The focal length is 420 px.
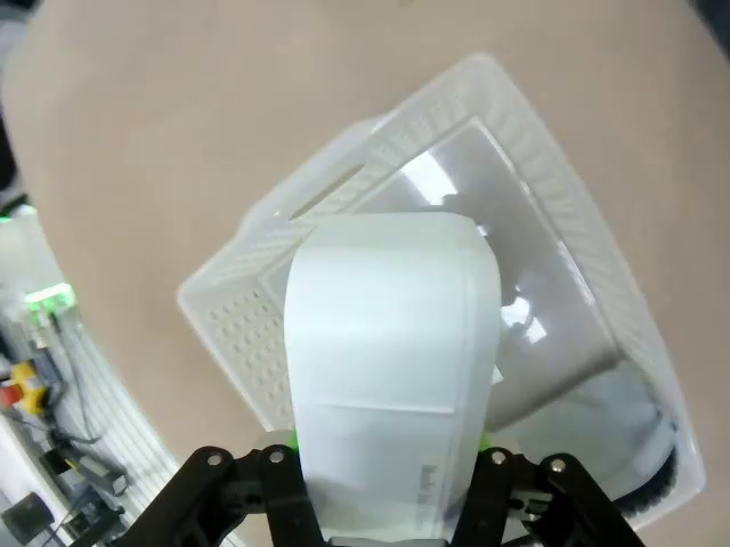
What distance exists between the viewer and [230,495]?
9.8cm

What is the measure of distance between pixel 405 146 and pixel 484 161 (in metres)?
0.050

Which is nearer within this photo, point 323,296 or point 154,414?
point 323,296

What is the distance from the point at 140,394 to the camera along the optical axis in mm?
388

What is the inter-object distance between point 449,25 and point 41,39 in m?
0.524

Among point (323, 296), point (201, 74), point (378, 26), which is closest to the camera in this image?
point (323, 296)

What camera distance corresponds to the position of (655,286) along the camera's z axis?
0.209 meters

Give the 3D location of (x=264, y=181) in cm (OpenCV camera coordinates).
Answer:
(-6.7, -7.6, 28.8)

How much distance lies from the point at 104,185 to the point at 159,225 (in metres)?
0.092

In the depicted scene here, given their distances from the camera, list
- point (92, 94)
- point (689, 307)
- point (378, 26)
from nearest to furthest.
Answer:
point (689, 307), point (378, 26), point (92, 94)

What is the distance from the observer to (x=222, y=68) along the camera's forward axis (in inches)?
11.03

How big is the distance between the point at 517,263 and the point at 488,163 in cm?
6.3

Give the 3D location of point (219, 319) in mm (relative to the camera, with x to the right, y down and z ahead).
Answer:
(-88, 21, 255)

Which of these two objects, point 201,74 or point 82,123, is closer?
point 201,74

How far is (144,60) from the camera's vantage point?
30.5 cm

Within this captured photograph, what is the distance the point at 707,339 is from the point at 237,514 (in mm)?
279

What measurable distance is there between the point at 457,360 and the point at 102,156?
0.406m

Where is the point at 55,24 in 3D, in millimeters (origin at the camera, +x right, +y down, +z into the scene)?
(-384, -333, 345)

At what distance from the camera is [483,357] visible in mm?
82

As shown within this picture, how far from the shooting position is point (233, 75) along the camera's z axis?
0.278 metres

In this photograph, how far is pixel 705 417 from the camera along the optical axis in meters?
0.205

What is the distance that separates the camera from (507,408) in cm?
25.2
